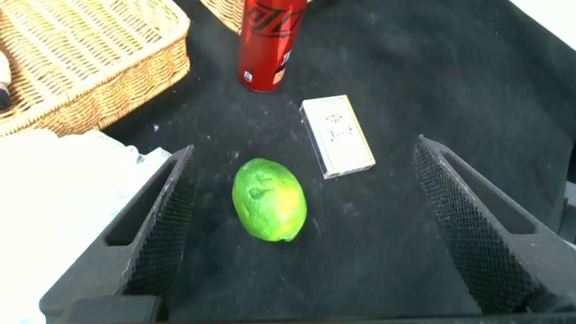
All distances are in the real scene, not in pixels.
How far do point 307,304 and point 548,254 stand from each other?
0.240m

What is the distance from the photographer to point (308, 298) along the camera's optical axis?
0.279 metres

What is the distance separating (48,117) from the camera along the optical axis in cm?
23.5

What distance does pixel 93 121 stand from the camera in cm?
28.1

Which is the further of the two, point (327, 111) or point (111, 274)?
point (327, 111)

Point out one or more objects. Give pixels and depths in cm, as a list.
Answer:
- fruit [269, 200]: 24.8 cm

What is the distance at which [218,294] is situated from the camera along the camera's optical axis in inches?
10.35

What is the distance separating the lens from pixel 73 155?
0.607ft

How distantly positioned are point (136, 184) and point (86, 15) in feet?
0.845

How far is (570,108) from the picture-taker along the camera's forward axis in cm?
49.7

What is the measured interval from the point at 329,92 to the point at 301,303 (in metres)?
0.259

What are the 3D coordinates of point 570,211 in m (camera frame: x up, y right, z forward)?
(-0.071, 0.407, 0.408)

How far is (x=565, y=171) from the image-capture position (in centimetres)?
43.5

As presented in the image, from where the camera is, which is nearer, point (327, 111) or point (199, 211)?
point (199, 211)

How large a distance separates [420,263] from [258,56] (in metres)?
0.289

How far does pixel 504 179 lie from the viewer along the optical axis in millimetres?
401

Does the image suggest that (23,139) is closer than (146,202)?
No

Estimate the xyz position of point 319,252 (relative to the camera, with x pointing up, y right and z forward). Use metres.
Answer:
(-0.095, 0.038, 0.300)
